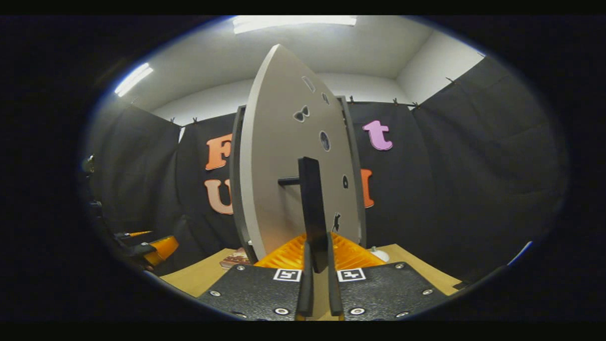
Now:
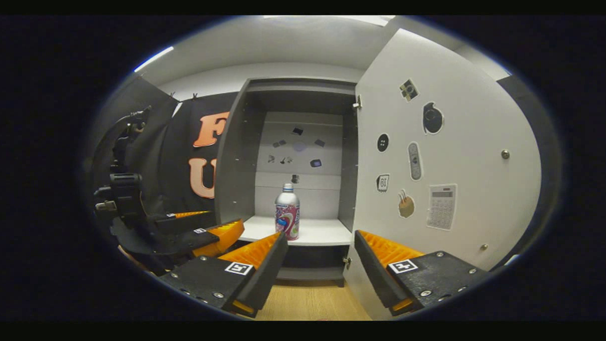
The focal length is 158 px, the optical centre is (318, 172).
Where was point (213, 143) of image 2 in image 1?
[223, 165]
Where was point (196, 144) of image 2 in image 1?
[208, 167]
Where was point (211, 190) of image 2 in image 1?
[230, 207]
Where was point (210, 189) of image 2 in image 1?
[229, 206]
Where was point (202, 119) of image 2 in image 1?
[208, 143]
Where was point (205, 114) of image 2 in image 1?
[210, 137]
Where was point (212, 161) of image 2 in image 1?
[226, 181]
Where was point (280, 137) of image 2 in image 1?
hidden
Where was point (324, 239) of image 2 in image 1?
hidden
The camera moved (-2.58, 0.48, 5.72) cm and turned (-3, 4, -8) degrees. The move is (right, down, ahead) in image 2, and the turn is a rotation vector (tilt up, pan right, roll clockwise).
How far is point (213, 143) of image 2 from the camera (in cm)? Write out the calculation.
Same point in image 1: (223, 165)
Lens distortion: too large to triangulate
Estimated depth ≈ 69.1 cm
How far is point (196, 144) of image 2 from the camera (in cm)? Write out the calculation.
Same point in image 1: (208, 167)
Lens distortion: too large to triangulate
Estimated depth ≈ 67.3 cm
